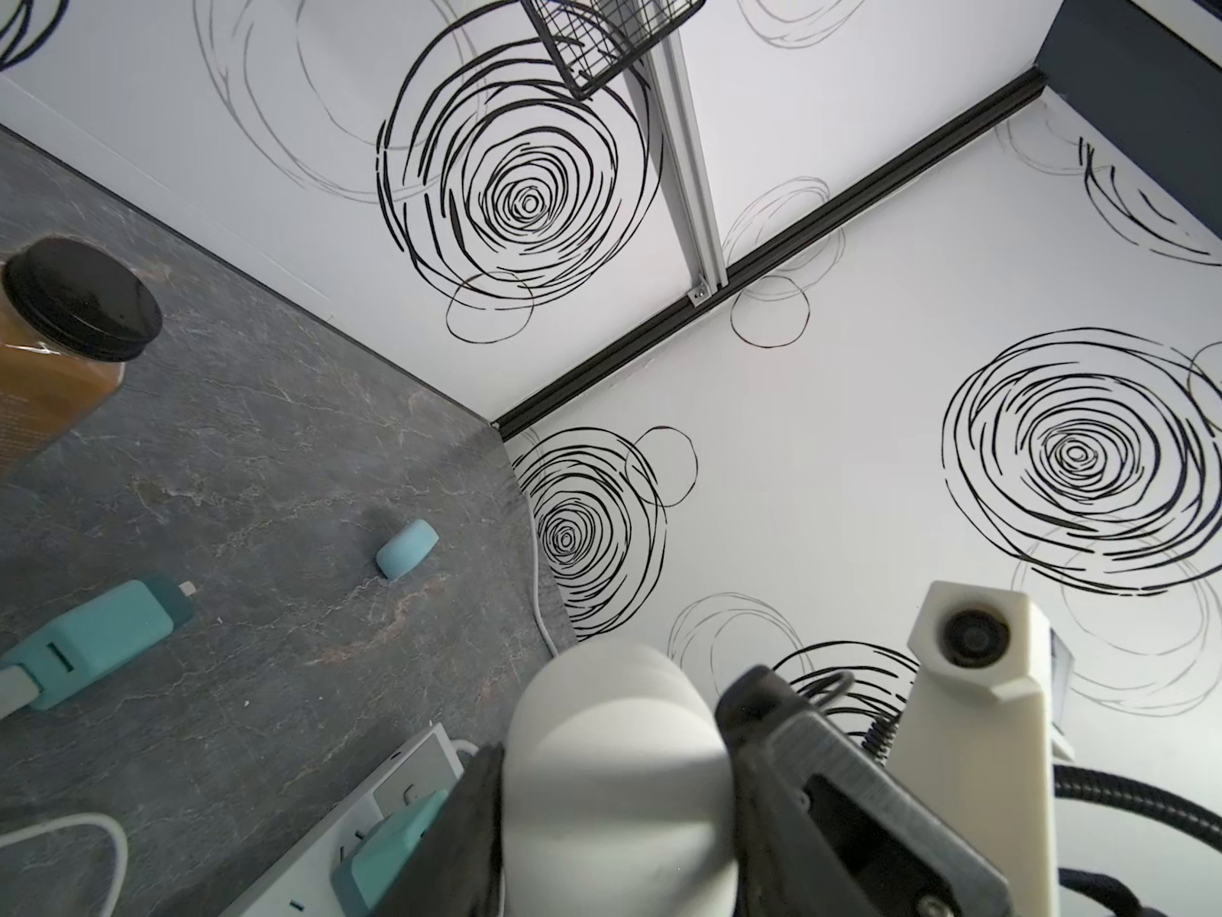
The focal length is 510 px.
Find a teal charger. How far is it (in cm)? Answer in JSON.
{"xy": [89, 641], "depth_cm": 19.7}
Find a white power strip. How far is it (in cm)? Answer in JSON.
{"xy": [293, 889], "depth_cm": 22.6}
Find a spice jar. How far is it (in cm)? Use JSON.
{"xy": [8, 361], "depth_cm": 18.4}
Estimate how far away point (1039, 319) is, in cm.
68.4
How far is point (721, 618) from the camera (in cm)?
72.1
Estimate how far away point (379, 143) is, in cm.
46.0
